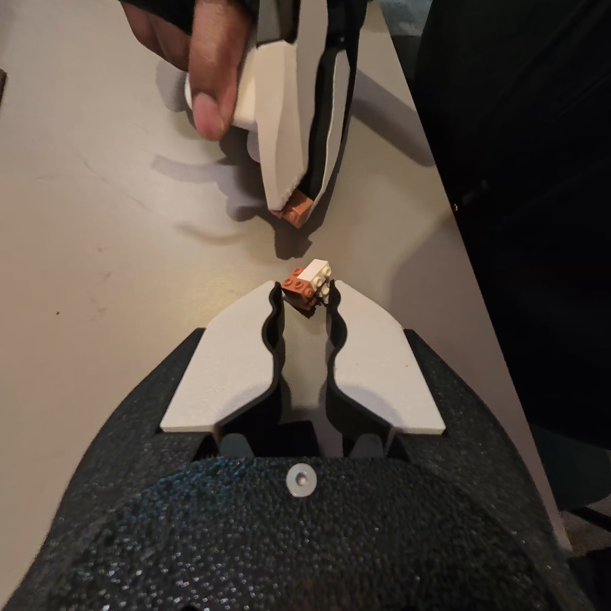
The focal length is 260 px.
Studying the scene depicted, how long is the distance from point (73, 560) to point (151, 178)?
0.564 feet

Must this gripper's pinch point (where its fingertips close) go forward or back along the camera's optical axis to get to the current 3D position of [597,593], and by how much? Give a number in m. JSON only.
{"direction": "back", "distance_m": 0.027}

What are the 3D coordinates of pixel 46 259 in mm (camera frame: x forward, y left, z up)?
(134, 136, 24)

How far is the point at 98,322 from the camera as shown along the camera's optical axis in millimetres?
132

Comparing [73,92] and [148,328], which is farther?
[73,92]

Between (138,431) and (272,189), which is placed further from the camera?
(272,189)

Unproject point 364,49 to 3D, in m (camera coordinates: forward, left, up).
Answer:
(0.209, -0.048, 0.209)

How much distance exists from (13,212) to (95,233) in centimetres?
4.2

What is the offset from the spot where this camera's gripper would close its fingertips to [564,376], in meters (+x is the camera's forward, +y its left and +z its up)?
(0.016, -0.161, -0.055)

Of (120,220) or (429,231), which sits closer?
(120,220)

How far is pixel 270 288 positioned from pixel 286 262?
44 millimetres

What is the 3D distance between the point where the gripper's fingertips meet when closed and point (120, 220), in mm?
111

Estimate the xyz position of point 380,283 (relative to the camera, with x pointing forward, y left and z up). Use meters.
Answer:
(0.163, -0.047, 0.014)

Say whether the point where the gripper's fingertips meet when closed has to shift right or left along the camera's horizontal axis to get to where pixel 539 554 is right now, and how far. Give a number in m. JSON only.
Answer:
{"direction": "right", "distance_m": 0.040}

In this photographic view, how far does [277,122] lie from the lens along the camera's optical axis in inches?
3.92

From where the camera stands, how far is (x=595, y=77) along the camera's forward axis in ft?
0.38

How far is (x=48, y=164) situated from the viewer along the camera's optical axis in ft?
0.48

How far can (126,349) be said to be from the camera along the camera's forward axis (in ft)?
0.43

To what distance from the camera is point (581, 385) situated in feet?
0.50

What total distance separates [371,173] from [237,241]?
0.352 ft

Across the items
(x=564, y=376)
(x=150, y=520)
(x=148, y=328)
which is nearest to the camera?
(x=150, y=520)

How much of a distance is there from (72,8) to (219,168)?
0.503 ft

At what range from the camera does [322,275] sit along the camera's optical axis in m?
0.14

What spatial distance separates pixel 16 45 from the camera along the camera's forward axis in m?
0.16

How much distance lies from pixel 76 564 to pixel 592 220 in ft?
0.70

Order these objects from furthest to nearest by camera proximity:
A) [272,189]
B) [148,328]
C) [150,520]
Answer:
[148,328], [272,189], [150,520]

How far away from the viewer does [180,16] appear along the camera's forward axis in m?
0.10
